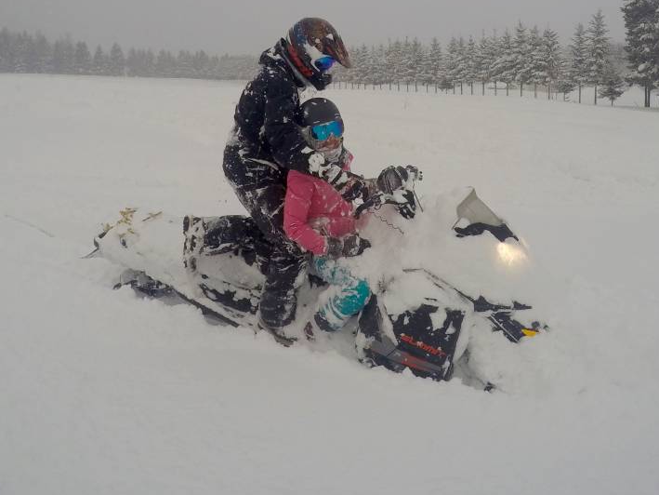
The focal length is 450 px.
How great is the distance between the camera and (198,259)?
154 inches

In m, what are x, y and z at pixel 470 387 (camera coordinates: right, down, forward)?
(0.97, 0.96, 3.15)

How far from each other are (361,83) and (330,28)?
67756 millimetres

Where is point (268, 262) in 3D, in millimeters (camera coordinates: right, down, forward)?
(-514, 128, 3808)

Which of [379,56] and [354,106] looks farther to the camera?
[379,56]

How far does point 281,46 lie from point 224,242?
5.25ft

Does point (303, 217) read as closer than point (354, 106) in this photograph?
Yes

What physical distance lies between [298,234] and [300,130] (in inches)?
29.3

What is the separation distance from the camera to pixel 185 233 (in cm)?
397

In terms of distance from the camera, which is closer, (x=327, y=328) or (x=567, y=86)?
(x=327, y=328)

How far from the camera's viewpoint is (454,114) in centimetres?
1843

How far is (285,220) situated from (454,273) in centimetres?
124

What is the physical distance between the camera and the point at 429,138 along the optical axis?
1401cm

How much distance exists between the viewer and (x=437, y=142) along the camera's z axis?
44.7ft

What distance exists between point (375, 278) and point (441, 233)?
0.58m

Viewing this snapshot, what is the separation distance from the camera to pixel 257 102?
334 cm

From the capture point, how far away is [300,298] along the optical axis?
3808mm

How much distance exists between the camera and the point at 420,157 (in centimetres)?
1231

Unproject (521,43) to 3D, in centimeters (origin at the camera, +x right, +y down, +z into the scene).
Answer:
(2007, -2129, 4721)

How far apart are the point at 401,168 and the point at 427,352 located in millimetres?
1334

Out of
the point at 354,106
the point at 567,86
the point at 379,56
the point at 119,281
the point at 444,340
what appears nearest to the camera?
the point at 444,340

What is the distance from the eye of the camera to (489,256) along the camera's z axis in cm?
316

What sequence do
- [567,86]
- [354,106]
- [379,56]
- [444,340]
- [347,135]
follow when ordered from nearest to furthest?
[444,340] < [347,135] < [354,106] < [567,86] < [379,56]
